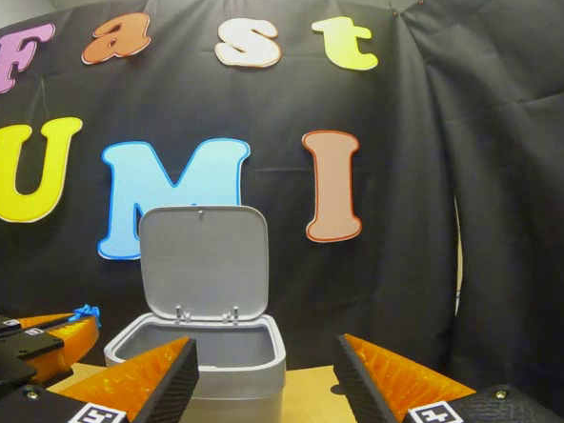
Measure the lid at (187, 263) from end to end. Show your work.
Physical size ≈ 19.6 cm
Edge pixels: (140, 263), (268, 263)
Size in pixels = 268 - 140 = 128 px
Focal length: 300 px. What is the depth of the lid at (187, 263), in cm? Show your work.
Distance from the camera = focal length × physical size / size in pixels = 300 × 19.6 / 128 = 45.9 cm
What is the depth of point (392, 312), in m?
0.741
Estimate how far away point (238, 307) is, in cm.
44.2
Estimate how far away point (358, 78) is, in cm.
77.5
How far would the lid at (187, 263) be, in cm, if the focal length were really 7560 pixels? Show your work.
Distance from the camera = focal length × physical size / size in pixels = 7560 × 19.6 / 128 = 1157.6 cm
